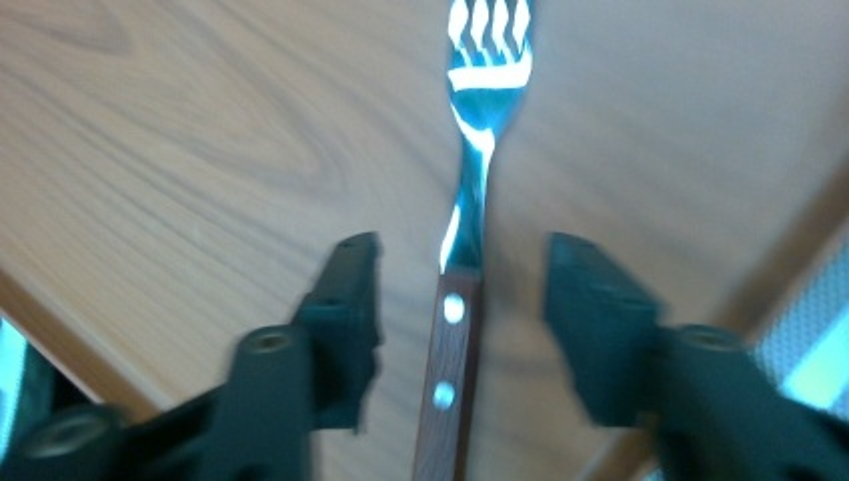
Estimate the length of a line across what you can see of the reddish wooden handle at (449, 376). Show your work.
Real size ≈ 1.4 cm
Edges: (427, 374), (473, 380)
Size in pixels = √((473 - 427)² + (380 - 374)²) = 46 px
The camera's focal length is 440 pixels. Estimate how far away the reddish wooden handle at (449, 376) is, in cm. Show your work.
Depth = focal length × real size / size in pixels = 440 × 1.4 / 46 = 13.4 cm
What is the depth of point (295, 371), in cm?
6.2
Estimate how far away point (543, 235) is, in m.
0.131
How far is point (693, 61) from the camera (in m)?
0.119
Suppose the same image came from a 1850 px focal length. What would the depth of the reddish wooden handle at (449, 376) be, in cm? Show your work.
Depth = focal length × real size / size in pixels = 1850 × 1.4 / 46 = 56.3 cm
